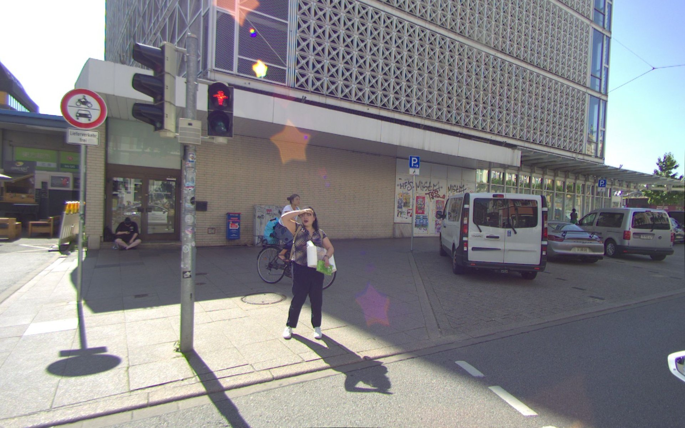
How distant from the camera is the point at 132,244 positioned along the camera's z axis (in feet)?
35.6

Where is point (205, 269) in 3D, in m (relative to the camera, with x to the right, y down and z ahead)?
(-3.12, 1.13, 7.84)

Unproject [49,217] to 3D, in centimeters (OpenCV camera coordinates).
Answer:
(-1120, 2, 1329)

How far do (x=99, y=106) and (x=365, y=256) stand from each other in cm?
713

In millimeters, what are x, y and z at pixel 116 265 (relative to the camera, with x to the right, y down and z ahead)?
(-5263, 1074, 8099)

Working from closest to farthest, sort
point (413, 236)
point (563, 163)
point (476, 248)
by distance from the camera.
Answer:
1. point (476, 248)
2. point (413, 236)
3. point (563, 163)

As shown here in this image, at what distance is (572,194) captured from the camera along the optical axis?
80.8 ft

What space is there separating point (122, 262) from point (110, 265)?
13.0 inches

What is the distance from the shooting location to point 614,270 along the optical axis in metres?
9.66

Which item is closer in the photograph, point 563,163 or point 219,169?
point 219,169

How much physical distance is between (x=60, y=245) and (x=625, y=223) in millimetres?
18378

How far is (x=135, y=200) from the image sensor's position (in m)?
13.4

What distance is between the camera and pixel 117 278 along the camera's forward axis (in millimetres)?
6883

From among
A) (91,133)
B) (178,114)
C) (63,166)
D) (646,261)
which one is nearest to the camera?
(178,114)

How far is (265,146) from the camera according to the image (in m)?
13.3

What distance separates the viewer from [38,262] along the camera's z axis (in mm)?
8364

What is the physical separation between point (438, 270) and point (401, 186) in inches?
336

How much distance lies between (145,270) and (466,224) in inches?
280

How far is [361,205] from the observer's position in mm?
15582

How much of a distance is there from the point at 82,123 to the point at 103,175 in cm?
670

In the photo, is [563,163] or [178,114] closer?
[178,114]

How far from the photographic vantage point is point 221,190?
41.0 ft

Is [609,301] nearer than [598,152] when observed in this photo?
Yes
